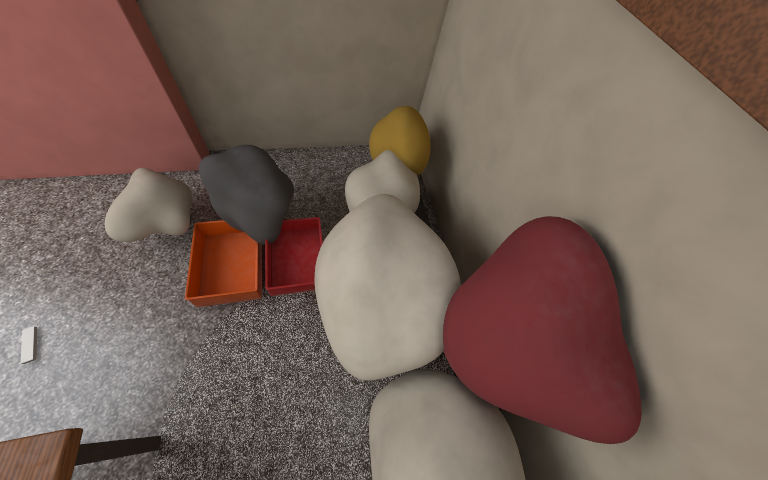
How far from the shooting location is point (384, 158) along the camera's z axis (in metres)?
2.155

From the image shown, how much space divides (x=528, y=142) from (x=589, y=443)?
142.0 cm

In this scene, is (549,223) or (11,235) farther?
(11,235)

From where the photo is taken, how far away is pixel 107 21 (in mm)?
1685

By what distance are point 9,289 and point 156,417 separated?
4.588 ft

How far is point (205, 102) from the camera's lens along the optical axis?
2.444 metres

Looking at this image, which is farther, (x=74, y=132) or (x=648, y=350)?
(x=74, y=132)

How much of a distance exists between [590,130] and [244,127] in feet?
8.668

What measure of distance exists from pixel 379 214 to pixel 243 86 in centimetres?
172.8

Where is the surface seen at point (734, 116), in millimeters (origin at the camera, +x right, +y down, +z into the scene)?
(906, -319, 776)

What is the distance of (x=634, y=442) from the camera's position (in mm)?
1129

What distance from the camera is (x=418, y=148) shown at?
6.883 ft

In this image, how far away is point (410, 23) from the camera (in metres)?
2.229

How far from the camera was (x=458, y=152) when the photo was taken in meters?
2.239

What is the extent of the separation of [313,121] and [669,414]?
2941mm

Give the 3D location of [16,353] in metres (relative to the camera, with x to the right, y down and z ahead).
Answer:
(-2.264, 0.699, 1.849)

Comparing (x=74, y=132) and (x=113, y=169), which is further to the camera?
(x=113, y=169)

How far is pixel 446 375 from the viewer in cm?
152.3

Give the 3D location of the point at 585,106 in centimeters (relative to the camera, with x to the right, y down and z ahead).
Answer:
(79.6, -52.7, 118.5)

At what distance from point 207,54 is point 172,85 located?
0.344 meters

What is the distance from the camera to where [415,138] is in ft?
6.807

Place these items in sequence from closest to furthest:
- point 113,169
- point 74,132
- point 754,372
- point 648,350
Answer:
point 754,372
point 648,350
point 74,132
point 113,169

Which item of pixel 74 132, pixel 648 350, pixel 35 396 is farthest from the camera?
pixel 74 132
